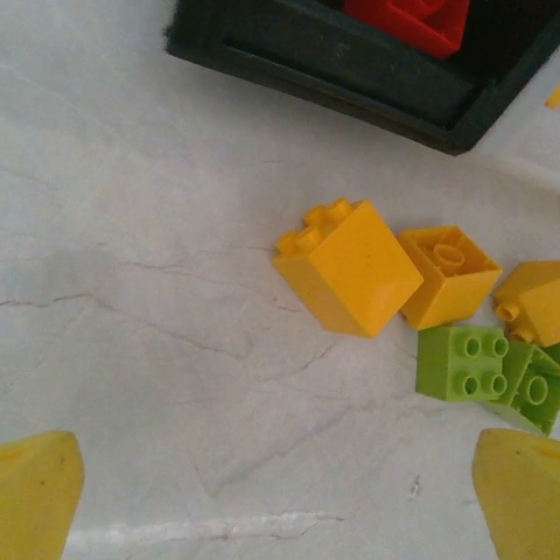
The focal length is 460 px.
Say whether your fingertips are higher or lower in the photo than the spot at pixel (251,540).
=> In the photo, the fingertips appear higher than the spot at pixel (251,540).
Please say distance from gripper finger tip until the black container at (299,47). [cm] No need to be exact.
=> It's 12cm.
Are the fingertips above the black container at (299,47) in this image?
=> No.
